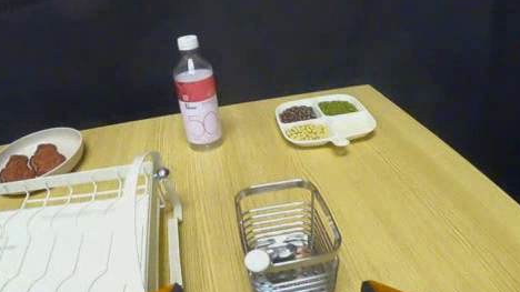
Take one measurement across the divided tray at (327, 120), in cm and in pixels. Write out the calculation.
True span ≈ 15.0 cm
Edge pixels: (280, 129), (371, 116)
Span in pixels = √((371 - 280)² + (129 - 116)²) = 92 px
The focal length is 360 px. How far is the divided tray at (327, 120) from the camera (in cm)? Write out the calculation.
Distance = focal length · true span / span in pixels = 360 · 15.0 / 92 = 58.7 cm
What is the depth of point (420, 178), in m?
0.45
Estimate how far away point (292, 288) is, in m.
0.27
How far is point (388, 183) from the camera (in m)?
0.45
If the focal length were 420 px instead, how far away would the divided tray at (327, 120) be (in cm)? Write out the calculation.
Distance = focal length · true span / span in pixels = 420 · 15.0 / 92 = 68.5 cm
